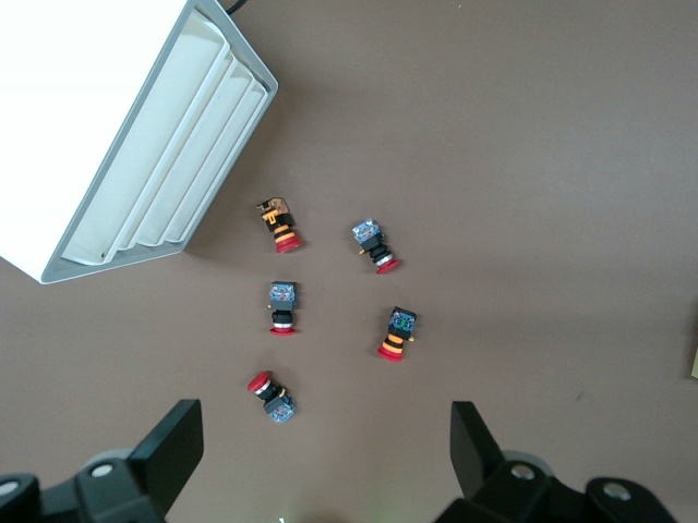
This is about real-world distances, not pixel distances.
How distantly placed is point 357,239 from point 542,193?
10.89 inches

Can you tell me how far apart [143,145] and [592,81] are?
0.58 meters

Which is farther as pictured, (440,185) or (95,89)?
(440,185)

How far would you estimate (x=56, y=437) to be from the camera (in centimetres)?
68.8

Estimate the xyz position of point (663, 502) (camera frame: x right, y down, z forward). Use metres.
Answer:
(0.493, 0.375, 0.666)

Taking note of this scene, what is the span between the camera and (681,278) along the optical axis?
61.8 centimetres

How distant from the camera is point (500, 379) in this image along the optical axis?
2.125 ft

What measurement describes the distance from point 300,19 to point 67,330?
1.941 ft

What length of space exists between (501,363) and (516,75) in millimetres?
420

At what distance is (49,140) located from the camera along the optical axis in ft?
1.11

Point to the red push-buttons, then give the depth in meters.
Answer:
(283, 309), 0.621 meters

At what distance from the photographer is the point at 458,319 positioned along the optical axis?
2.092ft

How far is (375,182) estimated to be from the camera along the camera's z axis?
614 mm

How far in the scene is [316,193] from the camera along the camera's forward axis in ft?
2.03

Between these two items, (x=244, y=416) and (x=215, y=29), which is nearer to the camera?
(x=215, y=29)

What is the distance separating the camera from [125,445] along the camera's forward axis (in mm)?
685

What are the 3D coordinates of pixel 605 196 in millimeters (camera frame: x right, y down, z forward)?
(366, -101, 606)

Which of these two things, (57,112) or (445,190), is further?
(445,190)
